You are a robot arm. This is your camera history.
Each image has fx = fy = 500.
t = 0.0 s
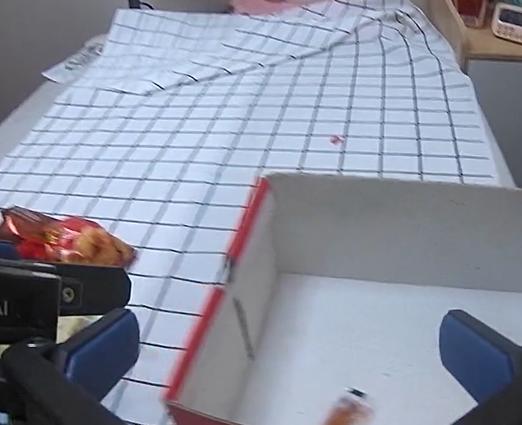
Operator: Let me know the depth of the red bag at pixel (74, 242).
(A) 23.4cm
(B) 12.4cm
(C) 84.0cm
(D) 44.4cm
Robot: D
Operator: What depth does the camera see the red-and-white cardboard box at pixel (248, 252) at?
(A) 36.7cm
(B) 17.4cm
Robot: A
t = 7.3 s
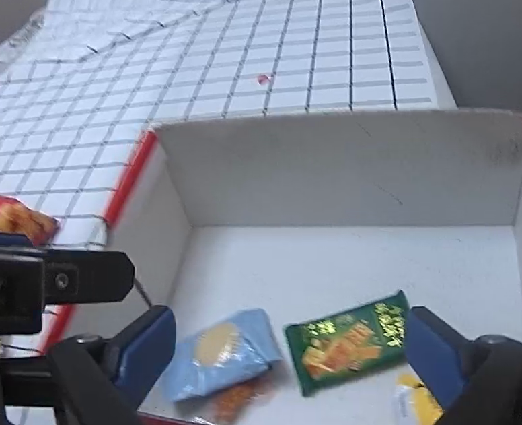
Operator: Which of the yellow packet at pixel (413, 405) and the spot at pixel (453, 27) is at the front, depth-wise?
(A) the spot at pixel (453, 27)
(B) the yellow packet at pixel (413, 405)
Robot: B
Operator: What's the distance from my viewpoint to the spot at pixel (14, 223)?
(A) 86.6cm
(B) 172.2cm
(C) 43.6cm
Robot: C
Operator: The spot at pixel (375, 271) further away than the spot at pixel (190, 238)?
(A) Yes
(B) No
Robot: B
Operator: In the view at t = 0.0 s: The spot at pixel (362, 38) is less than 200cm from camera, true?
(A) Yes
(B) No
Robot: A
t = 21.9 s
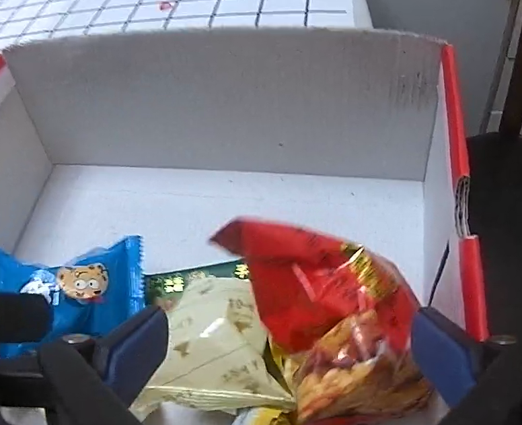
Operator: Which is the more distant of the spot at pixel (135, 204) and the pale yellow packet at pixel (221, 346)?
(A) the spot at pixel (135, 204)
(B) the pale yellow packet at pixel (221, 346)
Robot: A
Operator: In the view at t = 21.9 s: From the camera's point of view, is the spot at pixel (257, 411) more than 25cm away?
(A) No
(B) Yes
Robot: A
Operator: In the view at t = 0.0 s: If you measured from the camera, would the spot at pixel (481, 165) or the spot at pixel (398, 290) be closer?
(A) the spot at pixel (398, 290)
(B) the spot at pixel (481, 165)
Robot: A
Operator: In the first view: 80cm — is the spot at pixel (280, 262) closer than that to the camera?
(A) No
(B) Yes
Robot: B
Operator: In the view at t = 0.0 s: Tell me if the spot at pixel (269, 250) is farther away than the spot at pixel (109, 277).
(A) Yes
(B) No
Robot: A
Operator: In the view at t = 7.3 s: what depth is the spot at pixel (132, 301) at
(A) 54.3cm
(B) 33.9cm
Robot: B
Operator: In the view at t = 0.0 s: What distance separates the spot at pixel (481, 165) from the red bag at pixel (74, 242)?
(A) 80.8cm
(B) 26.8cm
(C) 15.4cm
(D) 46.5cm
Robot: D
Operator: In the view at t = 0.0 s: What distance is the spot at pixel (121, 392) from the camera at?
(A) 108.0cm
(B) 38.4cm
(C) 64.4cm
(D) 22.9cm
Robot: B
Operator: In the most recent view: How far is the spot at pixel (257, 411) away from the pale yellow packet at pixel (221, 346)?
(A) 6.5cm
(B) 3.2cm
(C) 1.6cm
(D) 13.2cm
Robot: B
